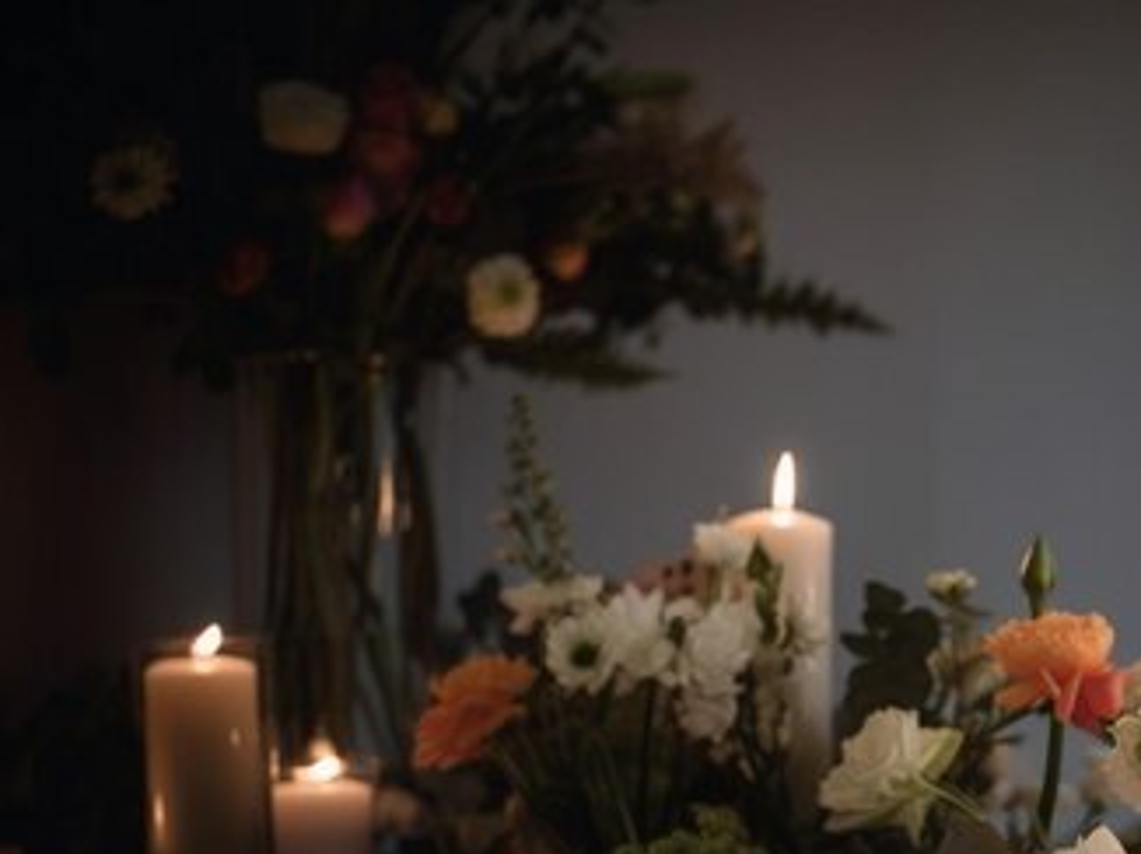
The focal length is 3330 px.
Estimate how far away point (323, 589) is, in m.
2.301
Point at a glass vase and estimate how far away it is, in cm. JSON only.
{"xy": [337, 544], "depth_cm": 231.3}
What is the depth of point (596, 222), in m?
2.426
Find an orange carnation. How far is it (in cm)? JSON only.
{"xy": [1058, 666], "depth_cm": 171.8}
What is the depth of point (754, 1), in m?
2.963
